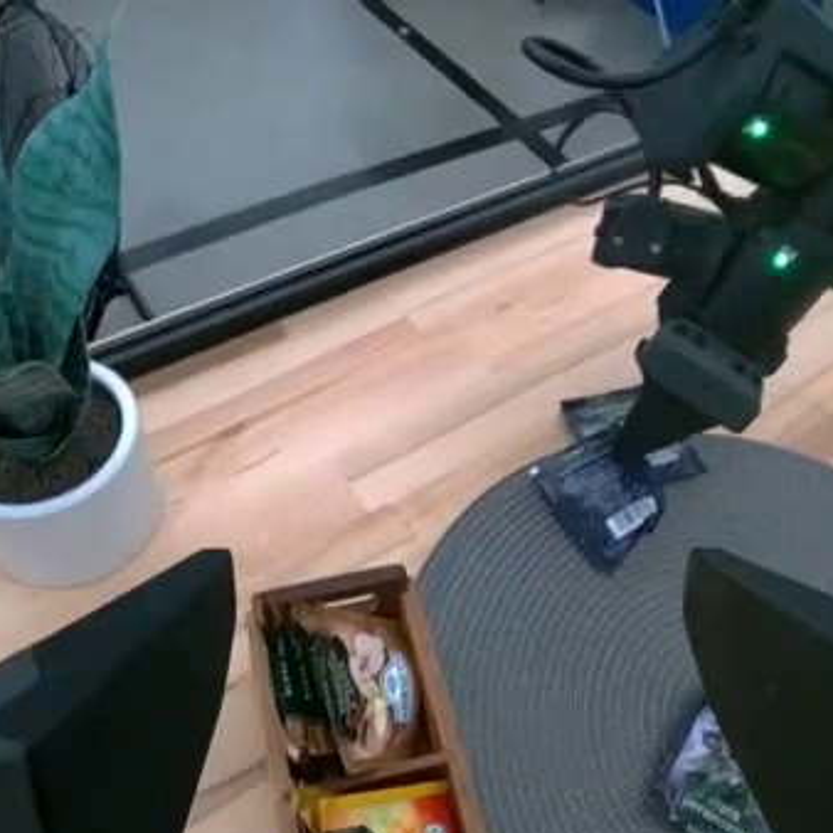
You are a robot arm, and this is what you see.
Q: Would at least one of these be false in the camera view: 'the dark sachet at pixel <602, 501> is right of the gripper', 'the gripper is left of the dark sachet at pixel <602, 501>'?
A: no
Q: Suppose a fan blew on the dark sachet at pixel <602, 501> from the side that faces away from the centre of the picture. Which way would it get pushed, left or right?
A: left
